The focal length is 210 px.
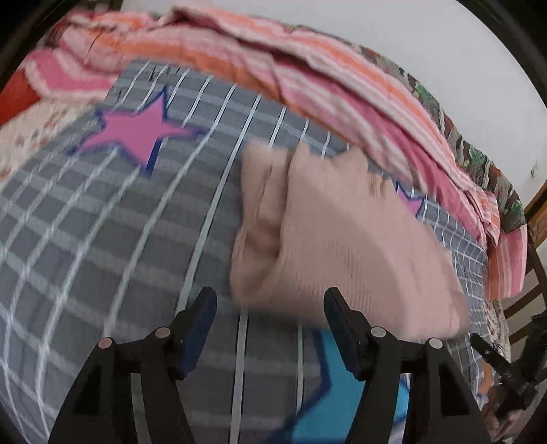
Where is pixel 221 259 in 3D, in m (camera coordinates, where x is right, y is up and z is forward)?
(-0.036, -0.016, 0.152)

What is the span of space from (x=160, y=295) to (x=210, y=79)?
0.304m

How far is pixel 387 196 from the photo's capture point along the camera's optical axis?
31.1 cm

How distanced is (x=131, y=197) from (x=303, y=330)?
0.174 metres

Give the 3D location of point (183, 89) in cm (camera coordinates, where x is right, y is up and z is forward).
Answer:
(-13.0, 22.2, 23.7)

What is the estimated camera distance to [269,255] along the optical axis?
0.159 meters

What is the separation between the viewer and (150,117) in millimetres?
223

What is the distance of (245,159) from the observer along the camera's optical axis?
209 millimetres

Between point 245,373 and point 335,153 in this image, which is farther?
point 335,153

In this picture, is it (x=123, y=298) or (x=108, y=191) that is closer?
(x=123, y=298)

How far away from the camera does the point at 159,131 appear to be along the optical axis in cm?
21.3

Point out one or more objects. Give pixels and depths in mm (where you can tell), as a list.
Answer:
- grey checked bedspread (103, 239): 116 mm
- small pale pink knit sweater (342, 246)
- pink star (137, 133): 194 mm

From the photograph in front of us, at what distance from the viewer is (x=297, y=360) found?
126 millimetres

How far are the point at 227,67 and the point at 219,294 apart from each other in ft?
1.106

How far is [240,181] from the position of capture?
21.9 centimetres

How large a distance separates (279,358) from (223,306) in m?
0.052

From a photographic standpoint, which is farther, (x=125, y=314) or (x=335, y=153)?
(x=335, y=153)

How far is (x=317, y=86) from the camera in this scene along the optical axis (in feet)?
0.892
